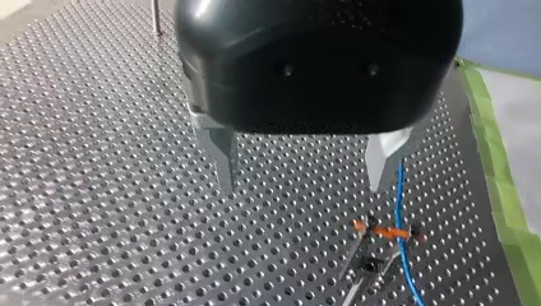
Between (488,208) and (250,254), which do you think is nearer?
(250,254)

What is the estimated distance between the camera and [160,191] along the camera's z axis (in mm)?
437

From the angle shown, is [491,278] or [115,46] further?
[115,46]

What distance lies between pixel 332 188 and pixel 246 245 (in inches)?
5.39

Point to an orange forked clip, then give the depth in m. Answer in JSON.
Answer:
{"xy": [382, 231], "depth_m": 0.229}

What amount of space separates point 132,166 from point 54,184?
82mm

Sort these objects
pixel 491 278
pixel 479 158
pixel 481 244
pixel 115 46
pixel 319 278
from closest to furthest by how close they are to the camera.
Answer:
pixel 319 278, pixel 491 278, pixel 481 244, pixel 479 158, pixel 115 46

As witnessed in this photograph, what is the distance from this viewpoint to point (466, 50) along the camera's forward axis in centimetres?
91.8

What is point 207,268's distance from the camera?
0.377 metres

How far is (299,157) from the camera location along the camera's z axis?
1.676 feet

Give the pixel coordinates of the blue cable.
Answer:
[398,205]

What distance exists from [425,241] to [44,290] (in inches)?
15.12

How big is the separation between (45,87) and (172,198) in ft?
0.908

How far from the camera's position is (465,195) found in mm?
498

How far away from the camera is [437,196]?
490mm

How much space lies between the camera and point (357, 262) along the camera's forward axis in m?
0.250

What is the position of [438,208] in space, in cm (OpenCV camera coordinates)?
(19.9, 5.3, 47.5)

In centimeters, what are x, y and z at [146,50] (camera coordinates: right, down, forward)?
(-21.6, -19.2, 65.2)

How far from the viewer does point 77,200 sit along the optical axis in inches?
16.28
